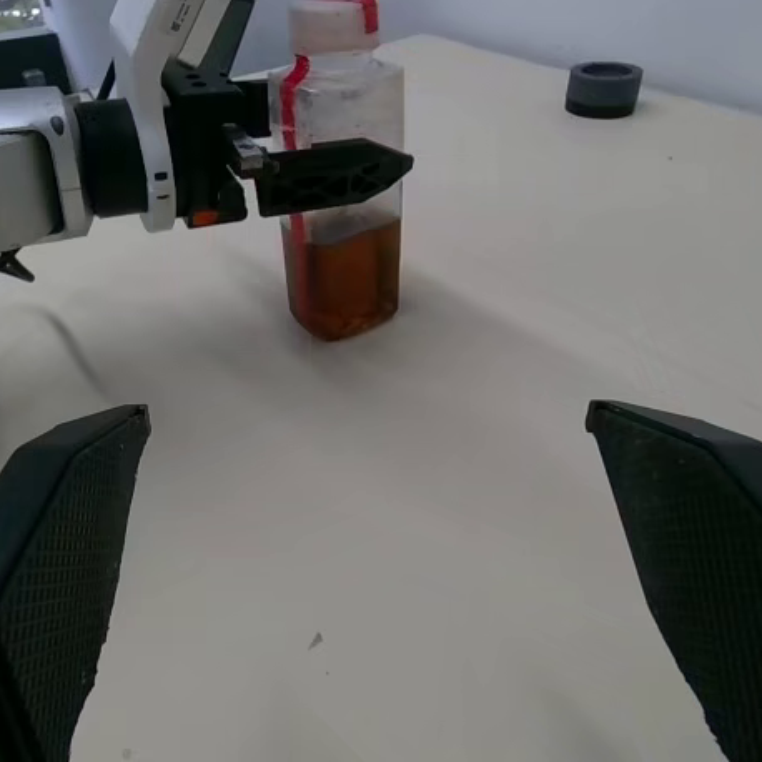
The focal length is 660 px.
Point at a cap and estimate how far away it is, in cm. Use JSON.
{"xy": [330, 22], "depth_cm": 27.3}
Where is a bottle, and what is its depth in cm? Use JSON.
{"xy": [340, 95], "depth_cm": 28.3}
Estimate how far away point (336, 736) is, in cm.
19.9
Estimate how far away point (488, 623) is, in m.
0.224
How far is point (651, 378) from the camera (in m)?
0.319
